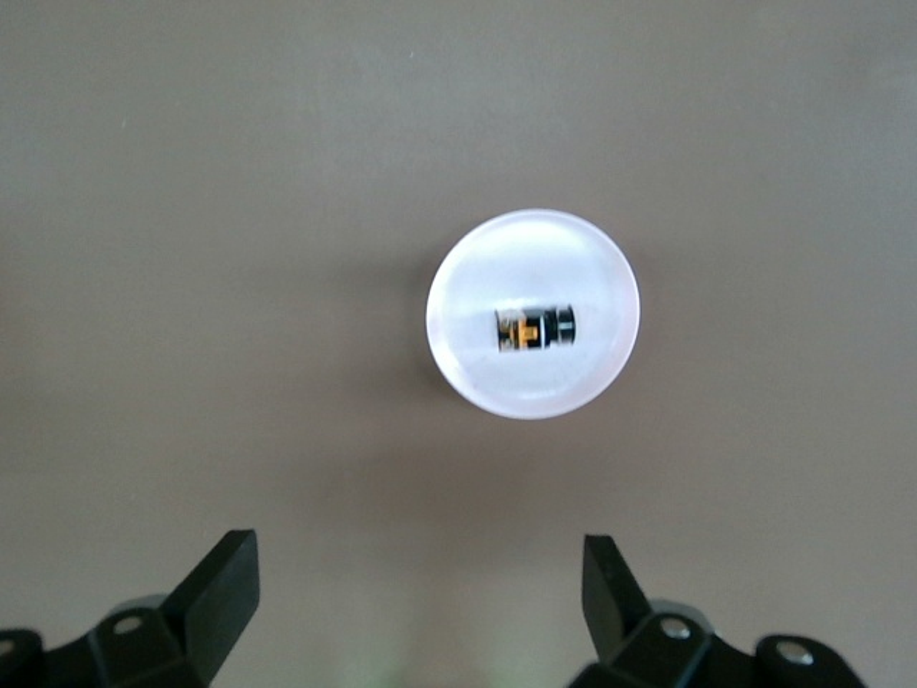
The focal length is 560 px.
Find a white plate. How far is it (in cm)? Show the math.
Position in the image: (526, 258)
Edges: (427, 313), (638, 313)
Span in the image = 638 - 427 = 211 px
Real span ≈ 18.3 cm
Distance from the camera = focal length · real span / span in the image = 560 · 18.3 / 211 = 48.6 cm
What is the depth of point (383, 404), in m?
0.519
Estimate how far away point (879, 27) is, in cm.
43.4
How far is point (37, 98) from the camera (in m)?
0.440
